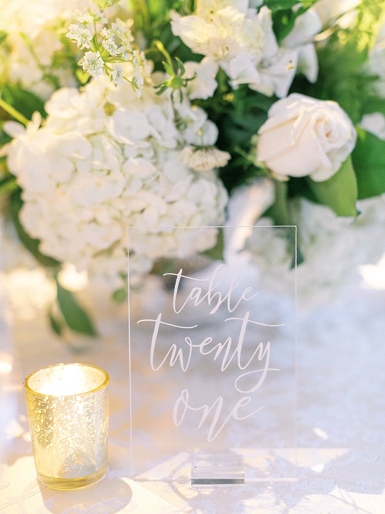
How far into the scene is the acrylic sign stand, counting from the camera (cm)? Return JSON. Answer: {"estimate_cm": 53.1}
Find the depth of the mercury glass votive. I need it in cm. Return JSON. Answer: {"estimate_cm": 49.9}
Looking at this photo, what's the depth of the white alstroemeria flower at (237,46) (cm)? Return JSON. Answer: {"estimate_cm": 52.9}
